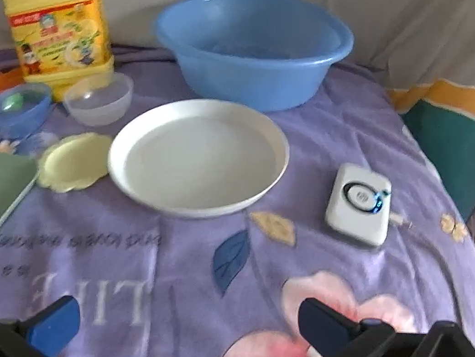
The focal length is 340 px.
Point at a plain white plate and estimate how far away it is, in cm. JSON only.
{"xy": [189, 158], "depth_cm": 37.0}
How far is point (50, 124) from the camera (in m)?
0.440
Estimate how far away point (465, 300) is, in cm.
23.7
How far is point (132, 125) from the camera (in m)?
0.391
